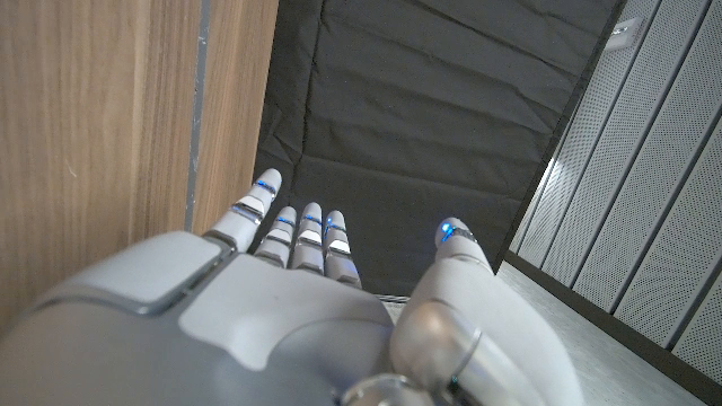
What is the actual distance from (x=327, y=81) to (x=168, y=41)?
430 mm

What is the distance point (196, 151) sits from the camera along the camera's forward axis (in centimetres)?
27.7

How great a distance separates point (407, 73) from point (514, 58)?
309mm

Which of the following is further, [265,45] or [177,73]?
[265,45]

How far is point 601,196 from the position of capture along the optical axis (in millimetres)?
1265

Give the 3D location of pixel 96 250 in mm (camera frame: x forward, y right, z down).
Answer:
(170, -177, 26)

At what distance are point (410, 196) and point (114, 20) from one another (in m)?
0.664

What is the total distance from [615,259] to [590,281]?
14.2 centimetres

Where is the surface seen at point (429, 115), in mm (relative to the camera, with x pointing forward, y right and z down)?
(674, 197, -233)

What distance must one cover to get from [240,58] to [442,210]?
0.639 metres

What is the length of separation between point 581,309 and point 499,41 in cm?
128.6

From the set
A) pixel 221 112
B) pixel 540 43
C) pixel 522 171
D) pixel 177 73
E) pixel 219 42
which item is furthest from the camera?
pixel 522 171

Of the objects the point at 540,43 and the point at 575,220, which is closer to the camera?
the point at 540,43

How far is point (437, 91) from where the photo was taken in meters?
0.661

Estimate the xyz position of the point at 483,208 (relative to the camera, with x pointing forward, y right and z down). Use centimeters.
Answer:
(80.7, 41.1, -0.3)

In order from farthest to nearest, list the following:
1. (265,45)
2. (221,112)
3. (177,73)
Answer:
1. (265,45)
2. (221,112)
3. (177,73)

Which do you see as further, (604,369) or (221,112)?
(604,369)

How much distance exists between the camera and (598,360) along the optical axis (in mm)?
899

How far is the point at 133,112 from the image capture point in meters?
0.177

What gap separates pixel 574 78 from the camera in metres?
0.721

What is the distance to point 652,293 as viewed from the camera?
102.0 centimetres

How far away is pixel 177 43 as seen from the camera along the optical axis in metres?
0.209

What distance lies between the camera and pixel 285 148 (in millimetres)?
610
